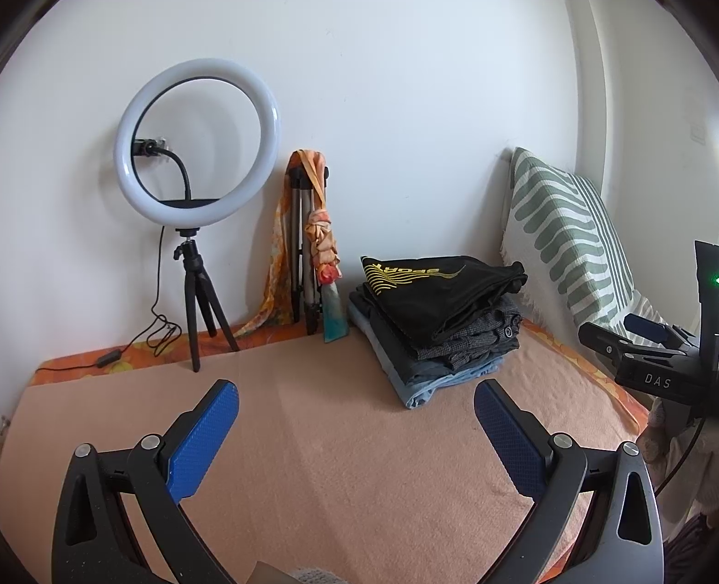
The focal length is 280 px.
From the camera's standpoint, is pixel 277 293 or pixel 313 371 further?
pixel 277 293

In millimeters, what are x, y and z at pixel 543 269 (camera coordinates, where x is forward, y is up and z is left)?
(582, 55, -444)

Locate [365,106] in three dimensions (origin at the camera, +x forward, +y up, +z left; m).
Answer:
(0.432, 0.334, -0.011)

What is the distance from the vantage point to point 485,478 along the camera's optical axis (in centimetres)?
25.2

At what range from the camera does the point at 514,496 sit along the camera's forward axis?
22.4 centimetres

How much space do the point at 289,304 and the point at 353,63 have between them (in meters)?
0.46

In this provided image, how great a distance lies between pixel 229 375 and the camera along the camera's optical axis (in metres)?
0.38

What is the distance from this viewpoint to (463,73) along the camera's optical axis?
0.47 m

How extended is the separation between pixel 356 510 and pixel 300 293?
14.04 inches

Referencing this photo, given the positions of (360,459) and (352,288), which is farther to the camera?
(352,288)

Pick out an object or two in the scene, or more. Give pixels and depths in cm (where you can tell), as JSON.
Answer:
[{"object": "peach blanket", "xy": [343, 476], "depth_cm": 26.2}, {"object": "scarf", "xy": [320, 233], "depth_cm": 40.7}, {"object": "ring light", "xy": [197, 141]}]

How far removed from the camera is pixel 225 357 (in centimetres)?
41.1

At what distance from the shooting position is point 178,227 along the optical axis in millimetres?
303

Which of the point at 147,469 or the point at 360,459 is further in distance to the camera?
the point at 360,459

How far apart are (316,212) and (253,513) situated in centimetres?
38.9

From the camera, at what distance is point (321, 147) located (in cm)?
43.7

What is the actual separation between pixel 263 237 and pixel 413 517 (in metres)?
0.46

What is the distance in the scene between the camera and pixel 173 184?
345mm
